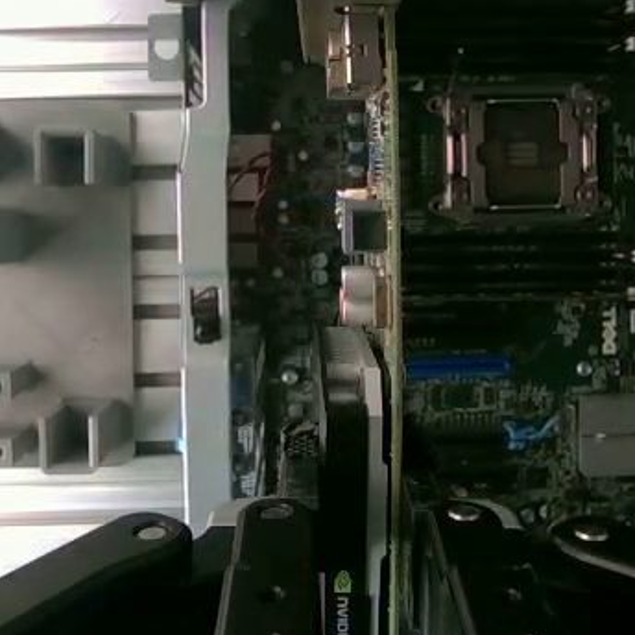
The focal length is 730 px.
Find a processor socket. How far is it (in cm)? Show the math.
Location: (519, 152)
Endpoints: (446, 156), (596, 153)
Span in the image = sqrt((596 - 446)^2 + (156 - 153)^2) = 150 px
Physical span: about 8.3 cm
Distance = focal length * physical span / span in the image = 730 * 8.3 / 150 = 40.4 cm
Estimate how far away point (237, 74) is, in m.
0.40
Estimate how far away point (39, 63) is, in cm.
41.6
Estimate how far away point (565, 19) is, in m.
0.40
